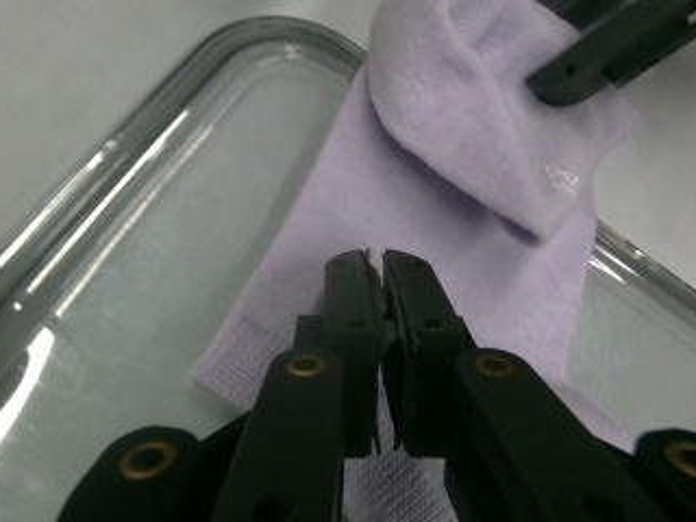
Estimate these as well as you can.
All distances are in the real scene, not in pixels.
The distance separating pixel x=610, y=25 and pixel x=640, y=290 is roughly 7.8 centimetres.
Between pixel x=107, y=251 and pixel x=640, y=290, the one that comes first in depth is pixel x=107, y=251.
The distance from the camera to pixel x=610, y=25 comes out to 13.2 centimetres.
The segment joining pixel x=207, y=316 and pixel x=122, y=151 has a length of 4.4 centimetres.
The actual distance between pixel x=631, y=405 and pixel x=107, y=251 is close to 14.4 centimetres.
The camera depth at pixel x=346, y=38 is 13.8 centimetres.
